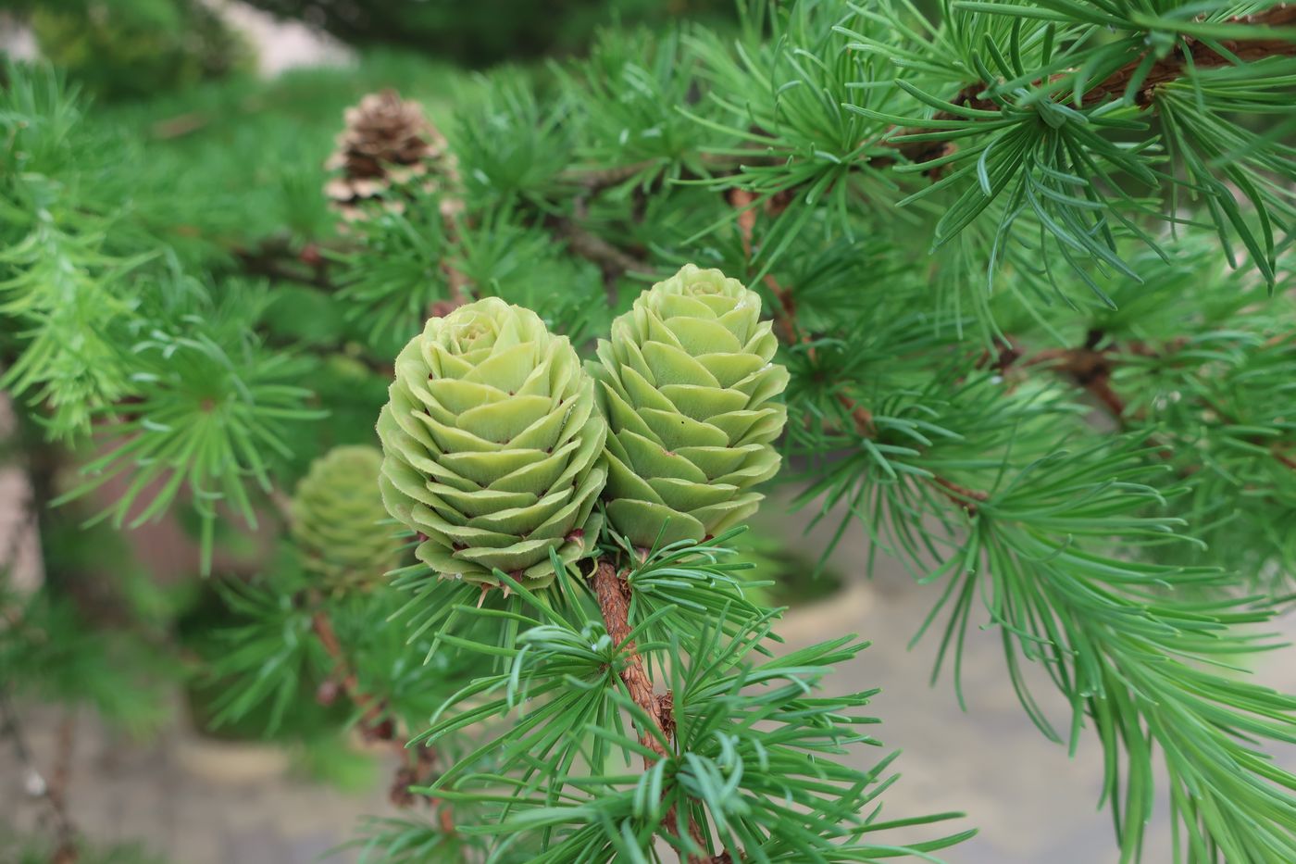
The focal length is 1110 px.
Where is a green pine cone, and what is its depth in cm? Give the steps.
Position in the image: (492, 445)
Opposite edges: (475, 303), (516, 578)
Apparent size = sqrt((516 - 475)^2 + (578 - 303)^2) = 278 px
Actual size ≈ 2.6 cm
Distance = focal length * actual size / apparent size = 1110 * 2.6 / 278 = 10.4 cm
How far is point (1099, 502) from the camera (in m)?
0.13
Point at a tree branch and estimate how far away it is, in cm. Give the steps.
Position in the image: (353, 683)
Opposite edges: (314, 614), (386, 740)
Apparent size = sqrt((386 - 314)^2 + (740 - 614)^2) = 145 px
Actual size ≈ 2.2 cm
Distance = focal length * actual size / apparent size = 1110 * 2.2 / 145 = 16.8 cm
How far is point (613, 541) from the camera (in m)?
0.12
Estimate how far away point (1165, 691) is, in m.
0.12
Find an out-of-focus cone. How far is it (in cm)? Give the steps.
Position in the image: (385, 156)
Opposite edges: (330, 200), (428, 120)
Apparent size = sqrt((428 - 330)^2 + (200 - 120)^2) = 127 px
Actual size ≈ 2.2 cm
Distance = focal length * actual size / apparent size = 1110 * 2.2 / 127 = 19.2 cm
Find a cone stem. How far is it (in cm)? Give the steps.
Position in the image: (641, 685)
Opposite edges: (602, 558), (697, 861)
Apparent size = sqrt((697 - 602)^2 + (861 - 558)^2) = 318 px
Actual size ≈ 3.0 cm
Distance = focal length * actual size / apparent size = 1110 * 3.0 / 318 = 10.5 cm
